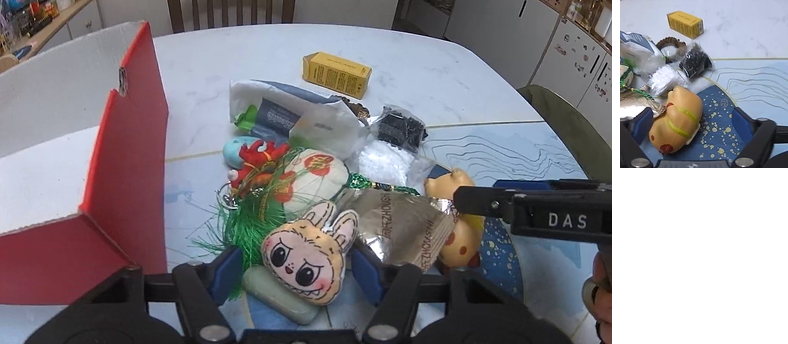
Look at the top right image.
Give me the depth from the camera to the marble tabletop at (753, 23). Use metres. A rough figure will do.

~0.36 metres

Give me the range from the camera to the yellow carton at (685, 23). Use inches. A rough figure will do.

~13 inches

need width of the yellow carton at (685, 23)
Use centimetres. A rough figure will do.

~4 centimetres

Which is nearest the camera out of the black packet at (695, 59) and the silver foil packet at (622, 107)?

The silver foil packet

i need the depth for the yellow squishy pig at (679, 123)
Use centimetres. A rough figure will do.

~17 centimetres

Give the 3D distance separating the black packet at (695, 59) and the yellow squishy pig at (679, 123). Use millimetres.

~112 millimetres

